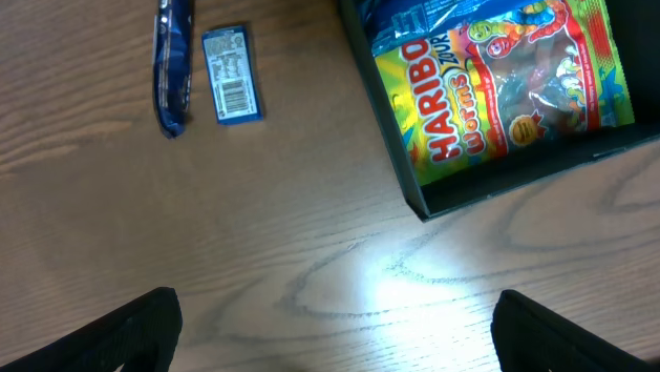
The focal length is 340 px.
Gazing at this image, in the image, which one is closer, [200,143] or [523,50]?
[523,50]

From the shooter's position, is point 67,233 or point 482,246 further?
point 67,233

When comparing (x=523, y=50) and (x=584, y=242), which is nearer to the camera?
(x=523, y=50)

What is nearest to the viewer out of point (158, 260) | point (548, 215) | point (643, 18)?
point (643, 18)

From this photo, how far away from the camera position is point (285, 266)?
32.9 centimetres

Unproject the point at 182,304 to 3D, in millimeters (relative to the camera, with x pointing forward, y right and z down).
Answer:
(342, -149, 119)

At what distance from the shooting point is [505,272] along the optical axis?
0.31 meters

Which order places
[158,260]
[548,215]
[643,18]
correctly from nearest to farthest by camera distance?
[643,18]
[548,215]
[158,260]

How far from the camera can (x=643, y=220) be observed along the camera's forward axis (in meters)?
0.30

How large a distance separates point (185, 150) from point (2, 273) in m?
0.24

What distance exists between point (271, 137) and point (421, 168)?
13.8cm

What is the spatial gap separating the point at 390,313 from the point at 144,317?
28.2 centimetres

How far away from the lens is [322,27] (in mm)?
300

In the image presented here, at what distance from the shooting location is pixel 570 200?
30.1 cm

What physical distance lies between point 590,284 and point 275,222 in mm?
297

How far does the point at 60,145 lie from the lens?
13.08 inches

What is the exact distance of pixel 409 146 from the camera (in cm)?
29.4

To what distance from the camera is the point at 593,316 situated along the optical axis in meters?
0.31

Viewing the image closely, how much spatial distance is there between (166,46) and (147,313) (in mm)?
268

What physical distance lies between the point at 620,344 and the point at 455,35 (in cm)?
32.1

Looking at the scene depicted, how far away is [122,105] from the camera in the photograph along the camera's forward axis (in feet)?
1.06

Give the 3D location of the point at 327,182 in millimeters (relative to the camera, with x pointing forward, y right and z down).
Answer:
(316, -2, -3)

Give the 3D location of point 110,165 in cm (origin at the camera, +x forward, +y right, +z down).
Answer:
(33.0, -21.3, -2.0)
